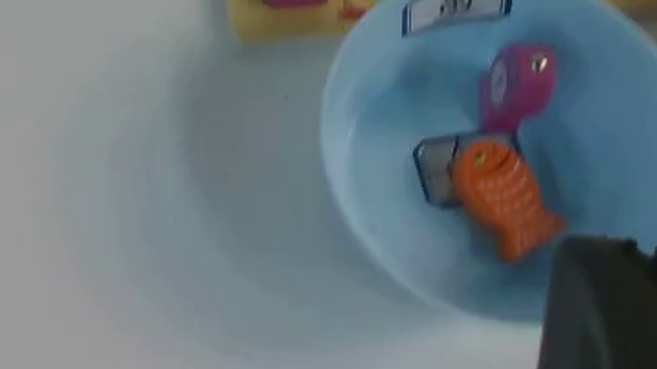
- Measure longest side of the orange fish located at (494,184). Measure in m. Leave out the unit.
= 0.040
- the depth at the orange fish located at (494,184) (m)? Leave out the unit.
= 0.374
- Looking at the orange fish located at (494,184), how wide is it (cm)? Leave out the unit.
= 2.4
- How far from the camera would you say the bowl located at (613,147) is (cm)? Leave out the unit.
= 38.4
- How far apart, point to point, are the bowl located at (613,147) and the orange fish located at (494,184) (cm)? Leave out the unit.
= 4.5
